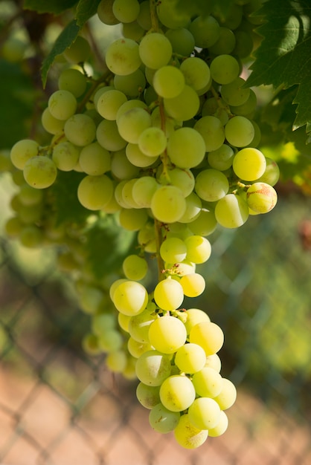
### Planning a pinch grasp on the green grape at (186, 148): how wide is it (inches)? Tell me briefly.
0.6 inches wide.

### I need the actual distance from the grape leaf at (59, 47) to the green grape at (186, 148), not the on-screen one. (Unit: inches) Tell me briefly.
About 4.0 inches apart.

